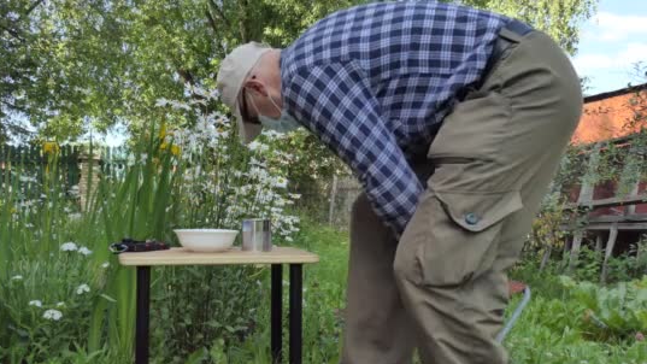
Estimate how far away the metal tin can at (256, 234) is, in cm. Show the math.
Edges: (256, 218), (256, 251)
True size ≈ 10.0 cm
Size in the image = 251 - 218 = 33 px
Focal length ≈ 640 px
Depth = focal length · true size / size in the image = 640 · 10.0 / 33 = 193.9 cm
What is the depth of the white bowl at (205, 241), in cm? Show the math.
Edges: (173, 231), (238, 231)
True size ≈ 19.1 cm
Size in the image = 238 - 173 = 65 px
Depth = focal length · true size / size in the image = 640 · 19.1 / 65 = 188.1 cm
